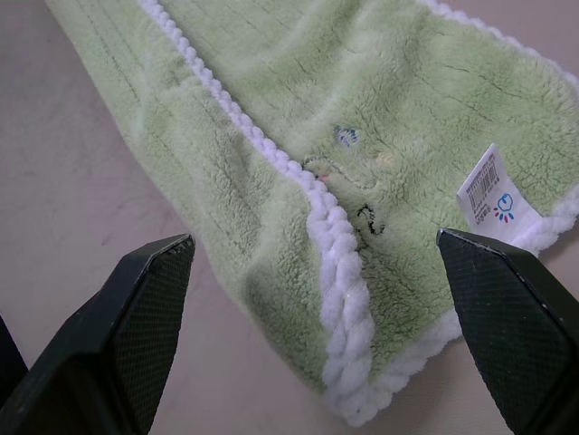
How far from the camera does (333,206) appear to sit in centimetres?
11.1

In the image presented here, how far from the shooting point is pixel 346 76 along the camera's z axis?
16.2cm

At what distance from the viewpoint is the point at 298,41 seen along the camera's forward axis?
17.9cm

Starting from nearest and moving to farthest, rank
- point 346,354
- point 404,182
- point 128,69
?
point 346,354 < point 404,182 < point 128,69

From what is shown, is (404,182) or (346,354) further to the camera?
(404,182)

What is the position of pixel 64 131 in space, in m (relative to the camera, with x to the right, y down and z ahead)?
(-0.124, -0.048, 0.199)

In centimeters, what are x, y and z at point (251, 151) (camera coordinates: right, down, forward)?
(-1.3, -2.6, 14.1)

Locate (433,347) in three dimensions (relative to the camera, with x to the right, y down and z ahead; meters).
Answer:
(0.045, 0.039, 0.107)

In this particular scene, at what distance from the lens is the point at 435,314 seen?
11.1 cm

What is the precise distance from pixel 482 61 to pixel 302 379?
151mm

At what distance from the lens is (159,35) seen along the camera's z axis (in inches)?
7.04

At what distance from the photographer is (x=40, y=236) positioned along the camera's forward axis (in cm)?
17.6

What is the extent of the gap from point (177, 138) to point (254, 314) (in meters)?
0.08

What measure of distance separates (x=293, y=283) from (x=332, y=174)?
52 millimetres

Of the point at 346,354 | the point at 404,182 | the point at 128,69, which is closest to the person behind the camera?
the point at 346,354

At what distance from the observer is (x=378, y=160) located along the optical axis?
140mm

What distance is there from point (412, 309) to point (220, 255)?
65mm

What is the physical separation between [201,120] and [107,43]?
4.06 inches

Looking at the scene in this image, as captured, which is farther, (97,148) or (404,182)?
(97,148)

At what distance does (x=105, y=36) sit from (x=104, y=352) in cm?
20.6

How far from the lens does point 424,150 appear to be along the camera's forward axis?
5.51 inches

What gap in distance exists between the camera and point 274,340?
105mm

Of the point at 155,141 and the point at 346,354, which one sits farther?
the point at 155,141
